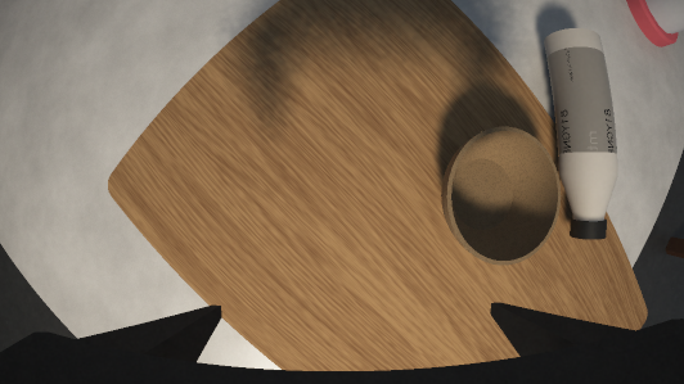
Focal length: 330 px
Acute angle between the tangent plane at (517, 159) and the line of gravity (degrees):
30
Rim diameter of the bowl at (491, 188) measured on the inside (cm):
7.7
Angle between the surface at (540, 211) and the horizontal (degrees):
73
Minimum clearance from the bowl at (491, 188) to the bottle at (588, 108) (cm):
2.3
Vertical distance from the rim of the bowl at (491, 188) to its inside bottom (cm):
3.4
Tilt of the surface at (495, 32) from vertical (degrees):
89
